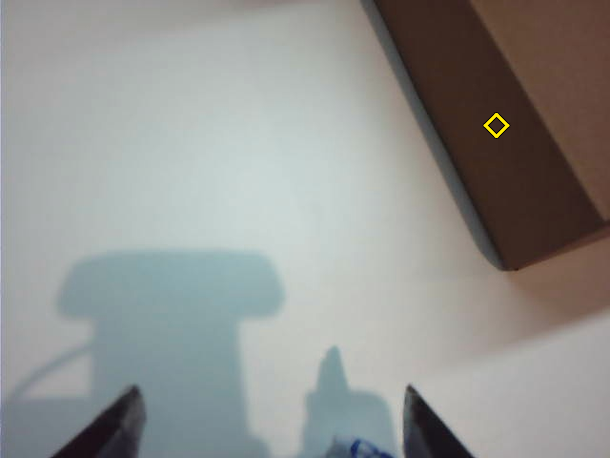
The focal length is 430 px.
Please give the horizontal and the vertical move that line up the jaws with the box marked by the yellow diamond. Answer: Right: 0.076 m; up: 0.035 m
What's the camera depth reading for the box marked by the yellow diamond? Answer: 0.160 m
